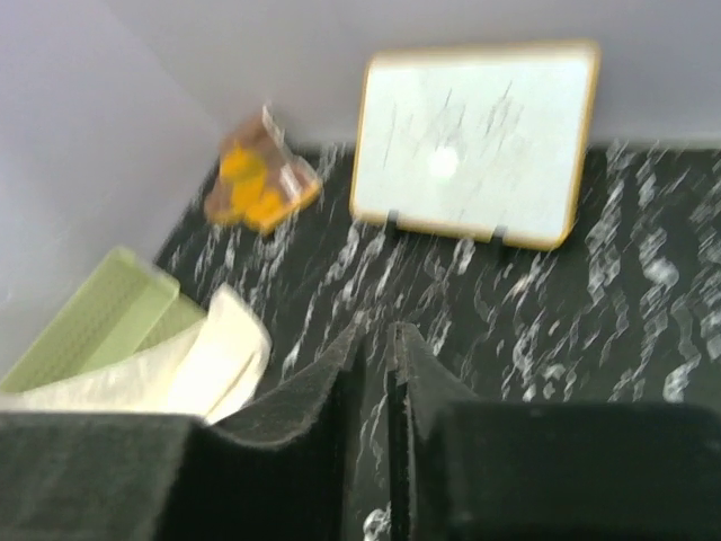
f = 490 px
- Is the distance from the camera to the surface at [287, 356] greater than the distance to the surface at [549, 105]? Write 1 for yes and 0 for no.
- 1
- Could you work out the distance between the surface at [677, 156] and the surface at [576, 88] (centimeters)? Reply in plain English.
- distance from the surface at [677, 156] to the surface at [576, 88] is roughly 15.3 cm
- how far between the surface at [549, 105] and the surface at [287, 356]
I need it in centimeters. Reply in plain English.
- As the crow flies, the surface at [549, 105] to the surface at [287, 356] is 42.9 cm.
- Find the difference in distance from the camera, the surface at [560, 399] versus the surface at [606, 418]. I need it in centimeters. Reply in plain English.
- The additional distance from the camera to the surface at [560, 399], beyond the surface at [606, 418], is 44.2 cm.
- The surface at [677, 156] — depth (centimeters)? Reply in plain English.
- Seen from the camera, the surface at [677, 156] lies at a depth of 52.6 cm.
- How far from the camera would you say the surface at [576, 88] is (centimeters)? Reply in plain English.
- The z-distance from the camera to the surface at [576, 88] is 49.1 cm.
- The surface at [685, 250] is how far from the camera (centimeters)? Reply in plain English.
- In this image, the depth of the surface at [685, 250] is roughly 46.8 cm.
